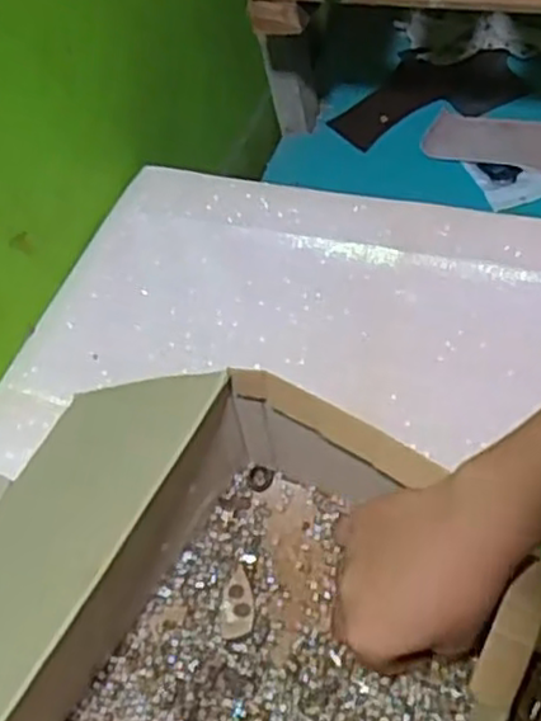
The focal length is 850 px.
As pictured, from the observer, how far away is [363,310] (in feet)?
2.118

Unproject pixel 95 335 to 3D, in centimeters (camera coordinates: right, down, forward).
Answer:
(-13.3, -2.1, 67.3)

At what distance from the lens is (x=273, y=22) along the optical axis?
0.757 metres

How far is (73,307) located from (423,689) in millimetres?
385

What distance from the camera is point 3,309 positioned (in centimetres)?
65.9

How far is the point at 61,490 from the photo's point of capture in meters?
0.645

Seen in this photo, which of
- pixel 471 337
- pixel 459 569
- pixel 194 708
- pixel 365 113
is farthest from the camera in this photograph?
pixel 365 113

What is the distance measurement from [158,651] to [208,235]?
32.4 centimetres

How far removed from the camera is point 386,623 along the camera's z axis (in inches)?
16.25

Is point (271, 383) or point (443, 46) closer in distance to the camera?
point (271, 383)

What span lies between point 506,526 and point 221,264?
37.1 cm

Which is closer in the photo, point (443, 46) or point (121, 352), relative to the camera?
point (121, 352)

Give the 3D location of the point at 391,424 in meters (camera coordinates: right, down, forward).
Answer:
(0.085, 0.043, 0.602)

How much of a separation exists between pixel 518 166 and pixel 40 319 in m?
0.506

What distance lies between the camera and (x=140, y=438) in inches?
26.43

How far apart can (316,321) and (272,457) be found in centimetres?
11.5

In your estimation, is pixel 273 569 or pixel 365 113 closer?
pixel 273 569

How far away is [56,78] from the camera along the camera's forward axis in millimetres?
630

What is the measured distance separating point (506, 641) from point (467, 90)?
708 millimetres

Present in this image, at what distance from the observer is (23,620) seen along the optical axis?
2.049ft

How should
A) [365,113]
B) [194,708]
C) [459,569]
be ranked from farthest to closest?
[365,113] > [194,708] > [459,569]

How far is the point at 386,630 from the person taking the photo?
41.3 centimetres

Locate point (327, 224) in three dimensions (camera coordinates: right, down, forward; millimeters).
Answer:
(46, -112, 690)
